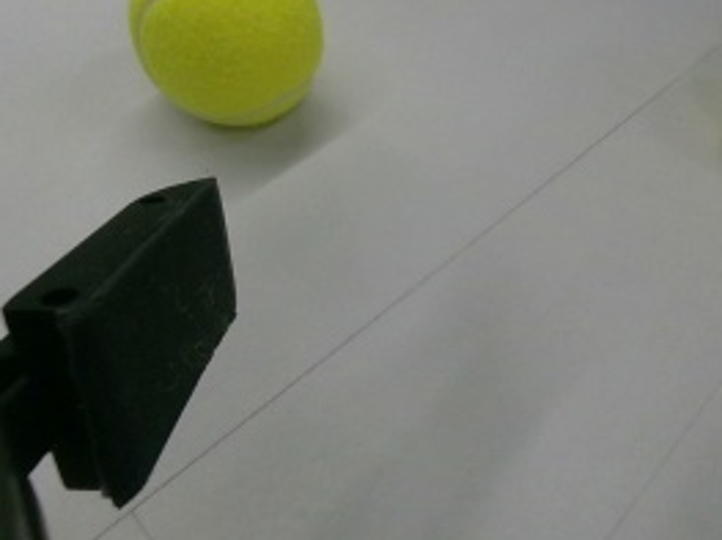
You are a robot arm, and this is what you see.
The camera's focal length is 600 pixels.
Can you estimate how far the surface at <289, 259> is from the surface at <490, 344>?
0.072 m.
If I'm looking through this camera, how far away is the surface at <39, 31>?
0.279 m.
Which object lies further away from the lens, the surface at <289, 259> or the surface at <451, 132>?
The surface at <451, 132>.
